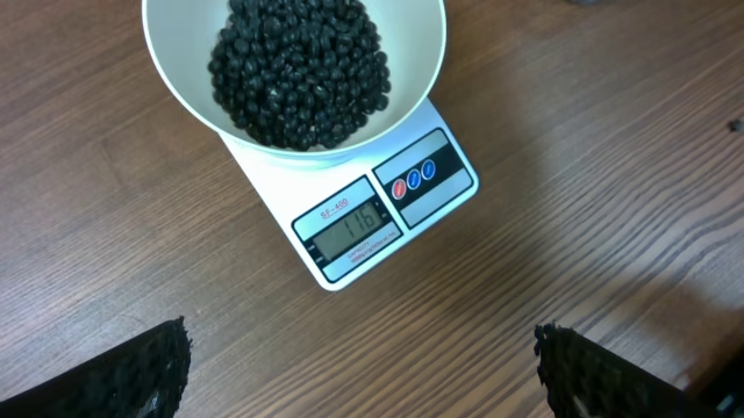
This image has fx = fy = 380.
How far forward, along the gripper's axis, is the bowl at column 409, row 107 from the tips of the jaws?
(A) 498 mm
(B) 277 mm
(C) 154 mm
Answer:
(C)
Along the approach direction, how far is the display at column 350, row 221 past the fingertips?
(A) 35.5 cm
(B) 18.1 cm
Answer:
(B)
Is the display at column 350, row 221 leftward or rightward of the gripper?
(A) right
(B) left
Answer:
(B)
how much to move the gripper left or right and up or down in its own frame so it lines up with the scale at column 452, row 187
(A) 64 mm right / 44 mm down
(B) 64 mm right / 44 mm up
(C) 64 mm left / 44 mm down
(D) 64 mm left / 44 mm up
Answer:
(A)
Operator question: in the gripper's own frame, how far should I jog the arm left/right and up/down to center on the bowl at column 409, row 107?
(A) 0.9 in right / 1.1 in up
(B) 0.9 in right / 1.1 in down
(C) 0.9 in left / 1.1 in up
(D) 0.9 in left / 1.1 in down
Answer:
(A)
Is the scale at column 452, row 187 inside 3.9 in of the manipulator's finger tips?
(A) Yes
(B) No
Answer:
(B)
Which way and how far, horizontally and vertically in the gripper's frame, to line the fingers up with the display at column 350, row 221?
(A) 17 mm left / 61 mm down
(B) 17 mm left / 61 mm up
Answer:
(A)
